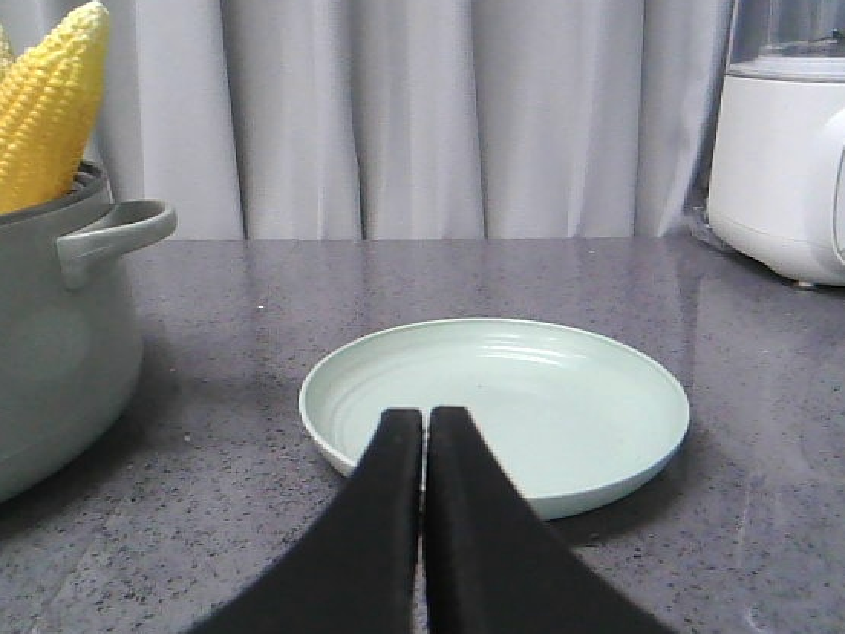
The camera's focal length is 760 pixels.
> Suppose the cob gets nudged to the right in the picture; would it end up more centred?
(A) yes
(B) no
A
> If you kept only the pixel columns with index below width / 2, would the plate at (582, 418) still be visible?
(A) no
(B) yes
A
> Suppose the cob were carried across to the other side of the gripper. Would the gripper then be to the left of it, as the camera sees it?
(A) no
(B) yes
B
